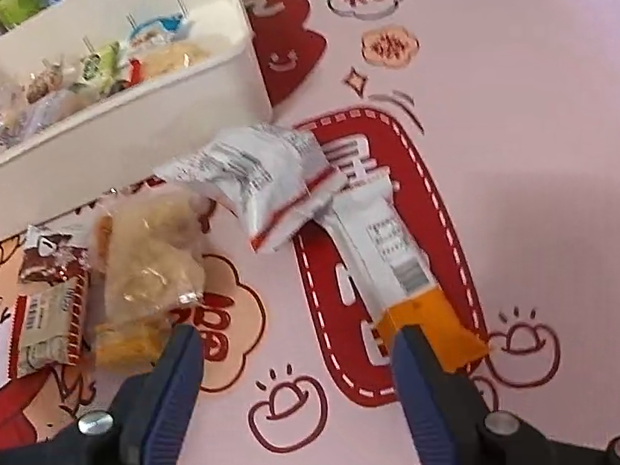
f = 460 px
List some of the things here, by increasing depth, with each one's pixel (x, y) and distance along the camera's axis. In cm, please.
white orange snack package: [393, 279]; 23.6 cm
white orange snack package: [275, 179]; 24.6 cm
red beige snack packet: [48, 326]; 27.5 cm

